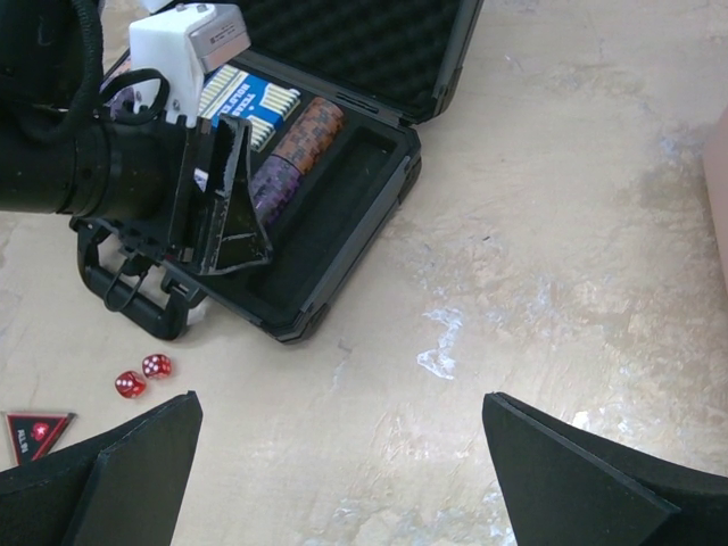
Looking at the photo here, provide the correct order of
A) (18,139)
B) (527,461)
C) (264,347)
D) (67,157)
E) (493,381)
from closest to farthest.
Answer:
(527,461), (18,139), (67,157), (493,381), (264,347)

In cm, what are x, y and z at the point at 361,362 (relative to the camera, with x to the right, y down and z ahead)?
(-0.3, 7.4, 41.0)

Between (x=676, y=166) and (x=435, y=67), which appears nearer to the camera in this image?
(x=435, y=67)

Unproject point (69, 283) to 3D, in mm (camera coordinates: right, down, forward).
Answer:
(-291, 11, 476)

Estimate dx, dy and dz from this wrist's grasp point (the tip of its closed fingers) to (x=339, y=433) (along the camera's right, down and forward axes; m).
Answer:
(-0.013, 0.090, 0.245)

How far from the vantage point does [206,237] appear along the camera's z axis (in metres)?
0.307

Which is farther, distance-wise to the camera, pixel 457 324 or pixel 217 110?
pixel 217 110

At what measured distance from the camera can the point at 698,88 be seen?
46.2 cm

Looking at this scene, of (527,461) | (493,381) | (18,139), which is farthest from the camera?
(493,381)

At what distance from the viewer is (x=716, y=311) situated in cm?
38.7

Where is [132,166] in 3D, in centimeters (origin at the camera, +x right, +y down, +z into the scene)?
(-12.9, -5.9, 27.1)

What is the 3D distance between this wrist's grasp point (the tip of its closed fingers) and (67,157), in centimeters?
19.6

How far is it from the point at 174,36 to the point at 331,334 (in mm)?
250

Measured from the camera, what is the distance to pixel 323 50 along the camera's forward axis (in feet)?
1.492

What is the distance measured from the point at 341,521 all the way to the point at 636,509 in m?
0.338

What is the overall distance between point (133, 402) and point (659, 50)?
0.589m

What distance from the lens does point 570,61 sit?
491mm

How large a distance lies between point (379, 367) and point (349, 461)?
0.250 feet

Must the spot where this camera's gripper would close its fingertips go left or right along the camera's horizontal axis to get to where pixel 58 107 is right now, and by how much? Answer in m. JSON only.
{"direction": "left", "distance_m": 0.137}

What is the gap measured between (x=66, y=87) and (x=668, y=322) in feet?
1.405

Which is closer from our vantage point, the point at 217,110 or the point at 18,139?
the point at 18,139

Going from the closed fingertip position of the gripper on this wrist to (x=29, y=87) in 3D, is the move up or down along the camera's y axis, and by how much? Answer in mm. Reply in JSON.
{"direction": "up", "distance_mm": 119}

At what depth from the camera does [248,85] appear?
0.457 metres

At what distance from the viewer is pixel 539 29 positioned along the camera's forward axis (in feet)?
1.679

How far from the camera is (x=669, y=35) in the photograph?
1.596 ft

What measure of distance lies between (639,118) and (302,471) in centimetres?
43.0

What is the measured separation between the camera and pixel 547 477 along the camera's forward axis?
101 millimetres
